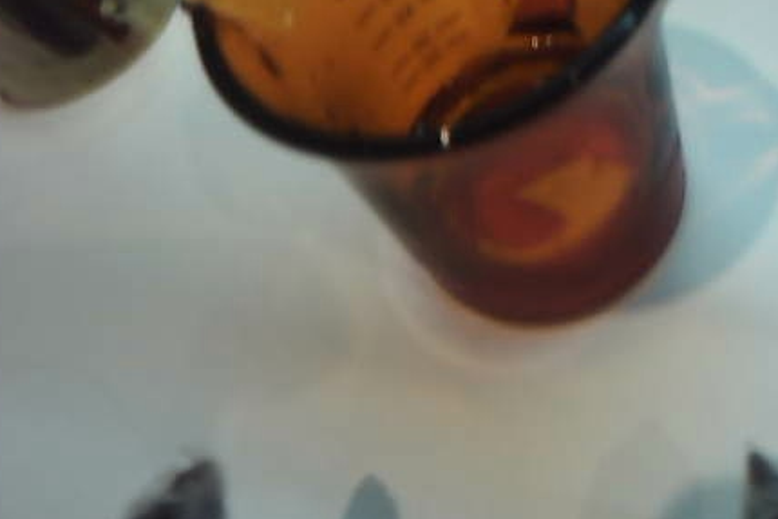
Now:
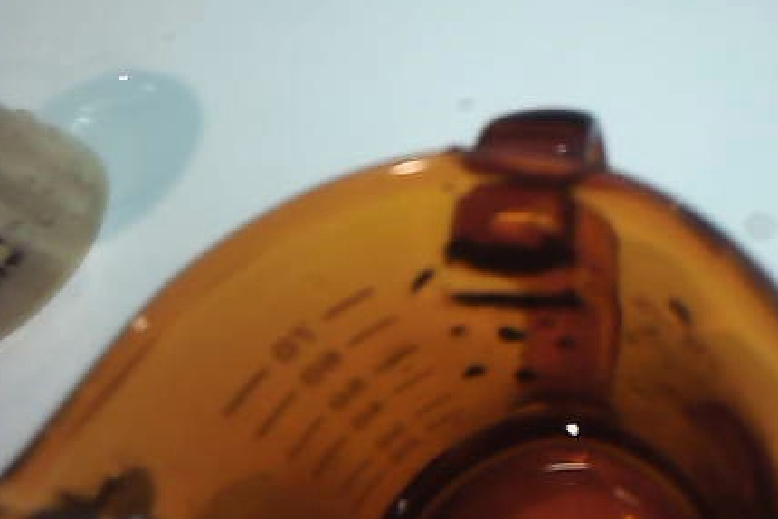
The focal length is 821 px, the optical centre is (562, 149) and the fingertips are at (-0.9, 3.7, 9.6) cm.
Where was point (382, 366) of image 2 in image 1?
out of view
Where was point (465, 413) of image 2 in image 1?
[471, 35]
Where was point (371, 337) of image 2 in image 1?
out of view
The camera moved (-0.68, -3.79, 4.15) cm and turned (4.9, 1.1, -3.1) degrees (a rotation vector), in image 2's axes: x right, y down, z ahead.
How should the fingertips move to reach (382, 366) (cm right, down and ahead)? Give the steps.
Same point in image 1: out of view, so can't triangulate
Depth by eye ≈ 8.5 cm
Right of the camera = (x - centre x) * depth / focal length = (382 - 562) * 8.5 / 821 = -1.9 cm
Down from the camera = (y - centre y) * depth / focal length = (366 - 149) * 8.5 / 821 = 2.2 cm
From the fingertips = (right, down, depth) - fingertips = (-1.9, 2.2, 8.5) - (-0.9, 3.7, 9.6) = (-1.0, -1.5, -1.1) cm
Would the fingertips close on that exact spot? no
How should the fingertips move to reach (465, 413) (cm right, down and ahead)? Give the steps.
Same point in image 1: (471, 35)
Lens distortion: small
With the camera's turn undone = (471, 35) rotated by (-4.9, -1.1, 3.1) degrees = (460, 101)
Shift in y = 101 - 413 = -312 px
Pixels from centre = 101 - 149 = -48 px
Depth = (focal length * move down - pixels from centre * move ahead) / shift = (821 * (-3.79) - (-48) * 4.15) / (-312) = (-3111.59 - (-199.2)) / (-312) = -2912.39 / (-312) = 9.3 cm
Right of the camera = (x - centre x) * depth / focal length = (465 - 562) * 9.3 / 821 = -1.1 cm
Down from the camera = (y - centre y) * depth / focal length = (413 - 149) * 9.3 / 821 = 3.0 cm
From the fingertips = (right, down, depth) - fingertips = (-1.1, 3.0, 9.3) - (-0.9, 3.7, 9.6) = (-0.2, -0.7, -0.3) cm
Would the fingertips close on that exact spot? yes
